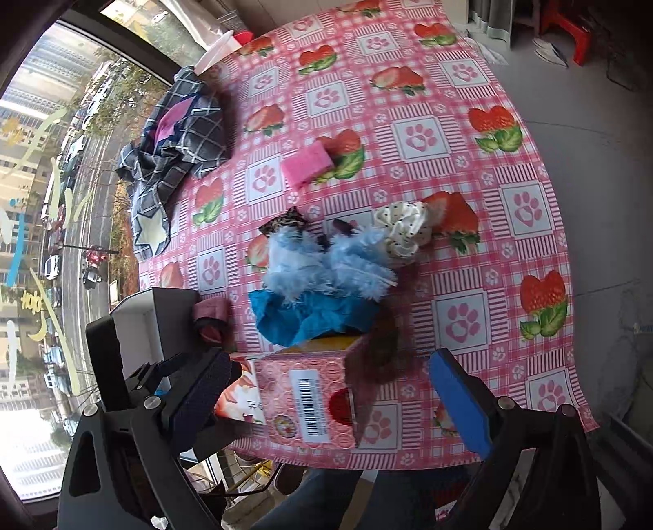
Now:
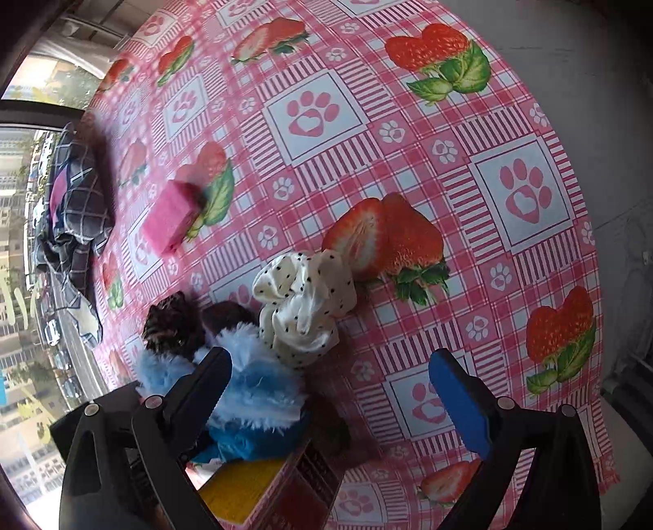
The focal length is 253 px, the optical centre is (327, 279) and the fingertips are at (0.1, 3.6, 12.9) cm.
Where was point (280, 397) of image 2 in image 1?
[387, 269]
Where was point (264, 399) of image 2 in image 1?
[377, 267]
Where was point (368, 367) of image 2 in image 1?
[424, 287]
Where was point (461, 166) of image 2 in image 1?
[494, 188]
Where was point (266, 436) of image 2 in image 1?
[363, 302]
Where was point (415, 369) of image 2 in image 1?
[453, 294]
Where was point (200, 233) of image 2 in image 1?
[328, 181]
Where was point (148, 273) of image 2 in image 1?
[261, 199]
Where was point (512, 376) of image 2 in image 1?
[511, 317]
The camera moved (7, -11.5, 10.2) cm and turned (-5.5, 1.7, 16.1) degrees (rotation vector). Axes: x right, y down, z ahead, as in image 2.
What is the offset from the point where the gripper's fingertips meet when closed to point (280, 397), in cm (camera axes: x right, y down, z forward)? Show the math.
In image 1: (387, 269)
Lens distortion: small
Corrected for the turn = (387, 269) rotated by (5.5, -1.7, -16.1) degrees = (371, 230)
Shift in y = 230 − 397 = -167 px
Pixels from centre = 230 − 279 = -49 px
Depth = (focal length × move down − pixels from centre × move ahead) / shift = (253 × (-11.5) − (-49) × 10.2) / (-167) = (-2909.5 − (-499.8)) / (-167) = -2409.7 / (-167) = 14.4 cm
Right of the camera ≈ -2.9 cm
Down from the camera ≈ 7.4 cm
Offset = (right, down, depth) − fingertips = (-2.9, 7.4, 14.4) − (0.1, 3.6, 12.9) = (-3.0, 3.8, 1.5) cm
Would closing now pinch that exact spot? no
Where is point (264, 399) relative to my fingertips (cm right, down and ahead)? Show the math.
In image 1: (377, 267)
Lens distortion: too large to triangulate
Depth ≈ 14.0 cm
Right of the camera ≈ -3.9 cm
Down from the camera ≈ 7.5 cm
Offset = (right, down, depth) − fingertips = (-3.9, 7.5, 14.0) − (0.1, 3.6, 12.9) = (-4.0, 3.9, 1.1) cm
Would closing now pinch that exact spot? no
